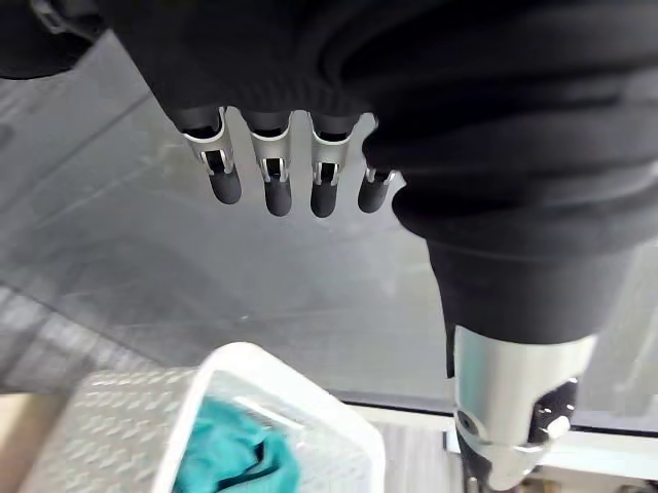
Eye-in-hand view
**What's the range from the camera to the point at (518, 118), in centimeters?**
4 centimeters

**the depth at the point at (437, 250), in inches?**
3 inches

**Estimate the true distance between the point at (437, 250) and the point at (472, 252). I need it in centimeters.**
1 centimeter

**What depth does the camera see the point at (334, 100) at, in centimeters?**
7 centimeters

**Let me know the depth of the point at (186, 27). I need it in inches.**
2 inches

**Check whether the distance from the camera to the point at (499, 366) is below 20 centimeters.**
Yes

